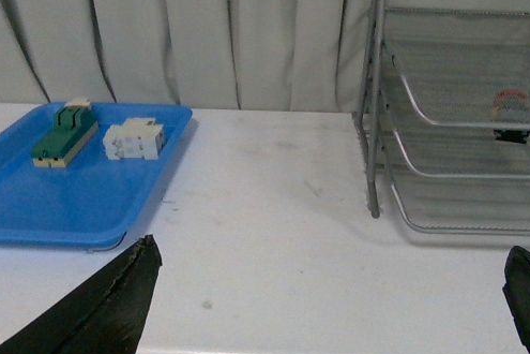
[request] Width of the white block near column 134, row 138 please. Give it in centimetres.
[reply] 8.4 centimetres
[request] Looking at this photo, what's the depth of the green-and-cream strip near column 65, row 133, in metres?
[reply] 0.628 metres
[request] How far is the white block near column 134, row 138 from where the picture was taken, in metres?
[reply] 0.603 metres
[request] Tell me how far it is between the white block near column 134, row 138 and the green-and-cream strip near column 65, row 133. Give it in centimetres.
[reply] 11.4 centimetres
